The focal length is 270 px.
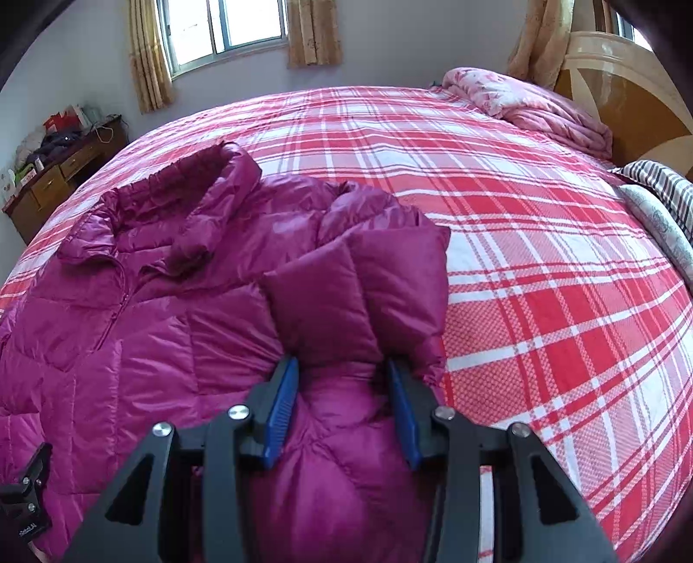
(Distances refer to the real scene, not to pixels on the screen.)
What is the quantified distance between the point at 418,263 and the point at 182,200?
0.749ft

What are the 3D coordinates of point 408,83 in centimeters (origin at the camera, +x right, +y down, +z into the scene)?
(49.5, -148.8, 138.0)

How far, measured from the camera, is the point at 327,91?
76.1 cm

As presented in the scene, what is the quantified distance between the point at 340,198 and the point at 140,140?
1194mm

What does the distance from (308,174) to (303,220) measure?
12.7cm

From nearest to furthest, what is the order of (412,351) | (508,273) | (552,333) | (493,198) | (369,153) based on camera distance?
1. (412,351)
2. (552,333)
3. (508,273)
4. (493,198)
5. (369,153)

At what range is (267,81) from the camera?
138.3cm

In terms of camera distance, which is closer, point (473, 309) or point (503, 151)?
point (473, 309)

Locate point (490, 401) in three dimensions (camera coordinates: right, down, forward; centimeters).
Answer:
(7.8, 5.4, 11.1)

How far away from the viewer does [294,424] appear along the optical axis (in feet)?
0.300

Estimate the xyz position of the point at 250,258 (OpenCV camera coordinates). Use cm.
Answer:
(-4.9, -2.1, 14.4)

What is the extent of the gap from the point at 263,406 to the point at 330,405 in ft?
0.092

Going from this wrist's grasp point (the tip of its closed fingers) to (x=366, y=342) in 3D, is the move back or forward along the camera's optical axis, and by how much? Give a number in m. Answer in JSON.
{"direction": "back", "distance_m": 0.025}

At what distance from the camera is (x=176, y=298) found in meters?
0.140

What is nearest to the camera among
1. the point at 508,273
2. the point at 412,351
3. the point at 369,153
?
the point at 412,351

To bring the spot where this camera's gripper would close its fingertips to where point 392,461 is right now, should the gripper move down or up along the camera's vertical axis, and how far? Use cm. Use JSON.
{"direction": "down", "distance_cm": 2.2}

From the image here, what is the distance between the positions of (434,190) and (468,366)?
0.181 m

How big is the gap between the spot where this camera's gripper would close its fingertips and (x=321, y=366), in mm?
24

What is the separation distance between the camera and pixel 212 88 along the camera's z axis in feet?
4.457

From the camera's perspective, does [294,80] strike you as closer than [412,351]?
No

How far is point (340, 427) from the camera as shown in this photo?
0.294 feet

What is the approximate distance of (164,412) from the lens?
89mm

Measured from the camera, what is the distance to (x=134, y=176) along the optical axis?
385 mm

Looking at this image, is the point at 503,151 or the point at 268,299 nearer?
the point at 268,299

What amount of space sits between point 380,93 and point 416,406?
0.931 metres

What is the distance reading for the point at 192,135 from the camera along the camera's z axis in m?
0.511

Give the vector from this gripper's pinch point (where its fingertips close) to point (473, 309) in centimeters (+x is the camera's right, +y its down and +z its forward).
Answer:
(8.1, -2.8, 1.8)
